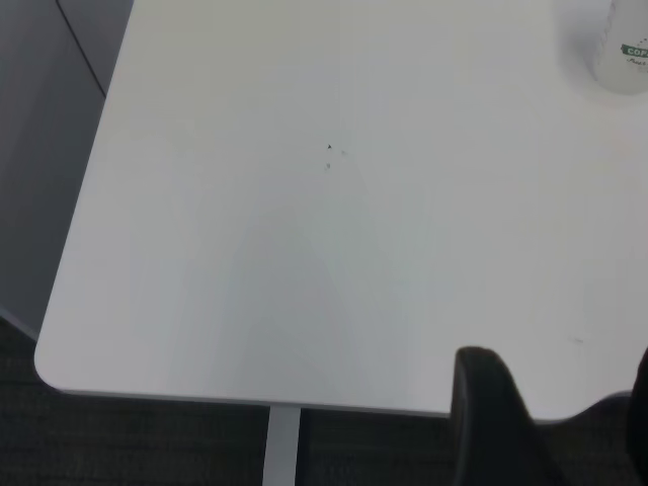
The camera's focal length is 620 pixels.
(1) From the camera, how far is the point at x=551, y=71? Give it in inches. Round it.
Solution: It's roughly 23 inches from the lens.
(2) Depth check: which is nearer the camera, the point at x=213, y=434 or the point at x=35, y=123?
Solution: the point at x=35, y=123
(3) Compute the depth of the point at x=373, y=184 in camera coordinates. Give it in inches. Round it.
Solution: It's about 21 inches away.
